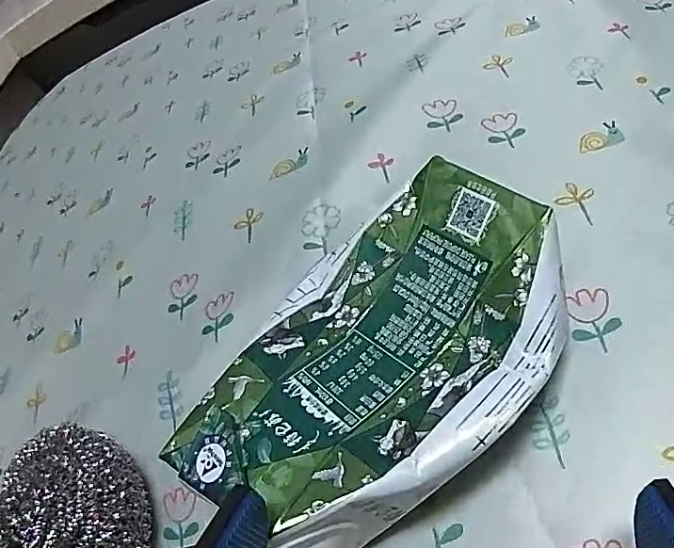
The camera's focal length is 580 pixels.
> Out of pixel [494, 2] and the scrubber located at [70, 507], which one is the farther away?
Pixel [494, 2] is the more distant one.
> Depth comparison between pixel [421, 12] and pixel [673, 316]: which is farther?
Pixel [421, 12] lies farther out.
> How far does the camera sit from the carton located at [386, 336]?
About 15.7 cm from the camera.
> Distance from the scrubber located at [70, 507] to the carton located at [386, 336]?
12.0 cm
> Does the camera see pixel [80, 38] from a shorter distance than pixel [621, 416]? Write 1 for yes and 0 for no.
0
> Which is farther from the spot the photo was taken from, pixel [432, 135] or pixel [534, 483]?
Pixel [432, 135].
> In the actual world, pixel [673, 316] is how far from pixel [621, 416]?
Roughly 3.6 cm.
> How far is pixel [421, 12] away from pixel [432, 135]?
Close to 11.8 cm.
